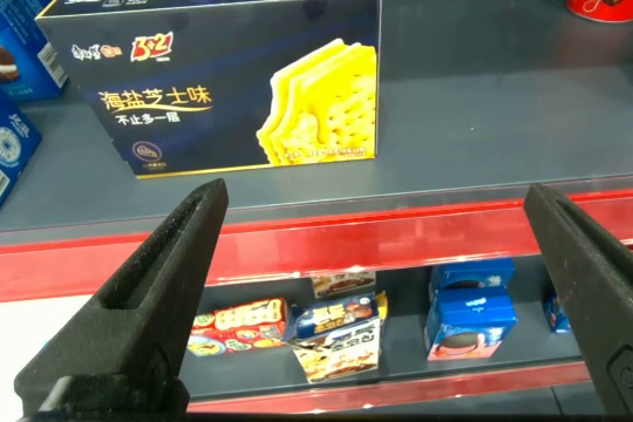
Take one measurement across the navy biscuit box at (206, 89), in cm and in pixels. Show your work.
Physical span ≈ 15.6 cm
Opposite edges: (81, 89), (375, 89)
Span in pixels = 375 − 81 = 294 px
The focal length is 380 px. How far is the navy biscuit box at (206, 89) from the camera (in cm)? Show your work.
Depth = focal length × physical span ÷ span in pixels = 380 × 15.6 ÷ 294 = 20.2 cm
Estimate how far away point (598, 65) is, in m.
0.315
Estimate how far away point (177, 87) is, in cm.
20.3
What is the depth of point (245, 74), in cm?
19.9
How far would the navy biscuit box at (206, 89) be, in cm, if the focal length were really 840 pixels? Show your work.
Depth = focal length × physical span ÷ span in pixels = 840 × 15.6 ÷ 294 = 44.6 cm
